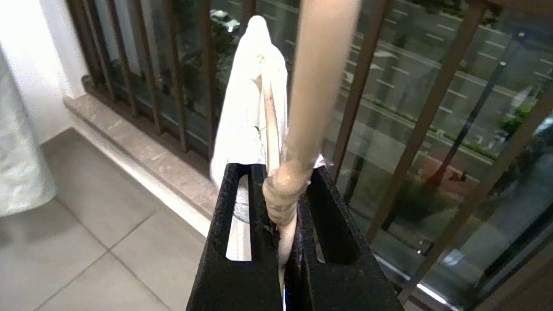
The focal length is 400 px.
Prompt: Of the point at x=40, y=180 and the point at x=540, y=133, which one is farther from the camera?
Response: the point at x=40, y=180

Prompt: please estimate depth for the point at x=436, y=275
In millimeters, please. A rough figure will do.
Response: 875 millimetres

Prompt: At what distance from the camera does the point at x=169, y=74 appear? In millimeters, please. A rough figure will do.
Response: 1086 millimetres

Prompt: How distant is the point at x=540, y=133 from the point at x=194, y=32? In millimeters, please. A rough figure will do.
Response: 700 millimetres

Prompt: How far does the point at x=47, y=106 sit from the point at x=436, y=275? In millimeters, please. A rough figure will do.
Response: 1404 millimetres

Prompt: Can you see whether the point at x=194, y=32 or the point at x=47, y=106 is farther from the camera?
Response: the point at x=47, y=106

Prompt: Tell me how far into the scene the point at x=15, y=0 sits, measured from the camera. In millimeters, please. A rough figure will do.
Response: 1148 millimetres

